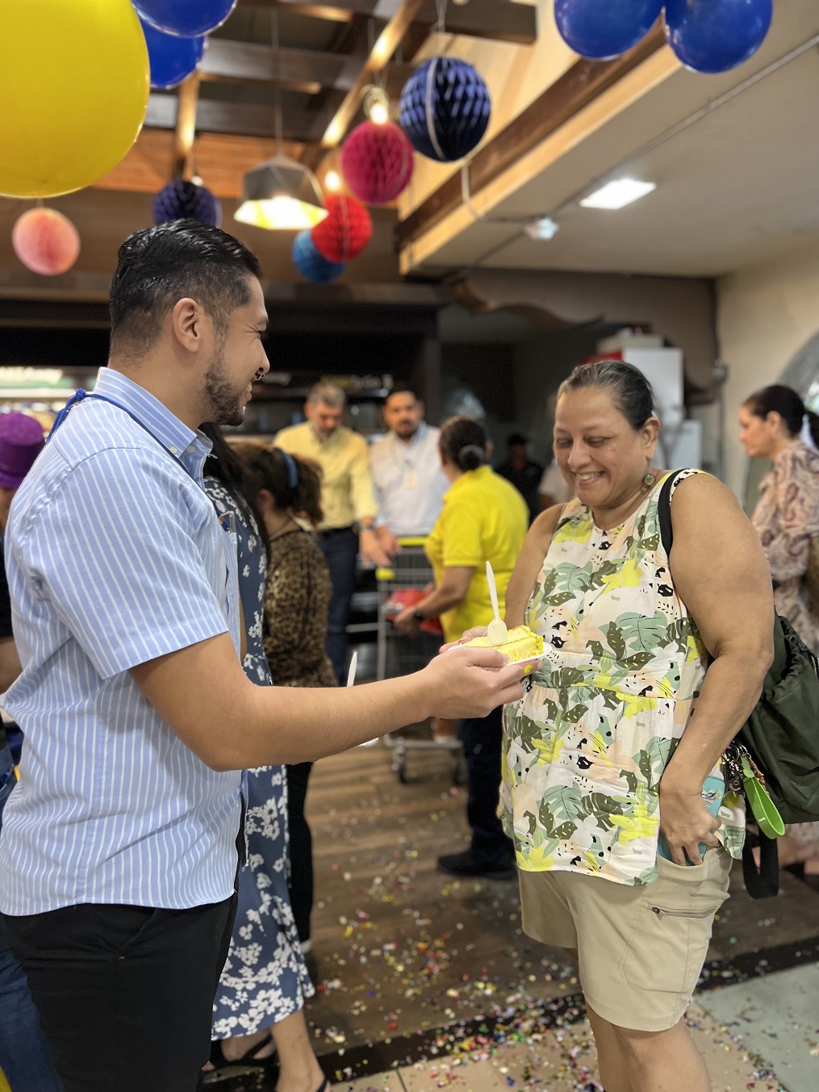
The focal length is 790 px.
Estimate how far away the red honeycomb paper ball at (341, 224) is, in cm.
378.7
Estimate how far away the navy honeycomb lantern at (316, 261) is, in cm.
439.5
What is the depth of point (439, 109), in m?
2.533
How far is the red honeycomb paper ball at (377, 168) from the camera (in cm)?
302.1
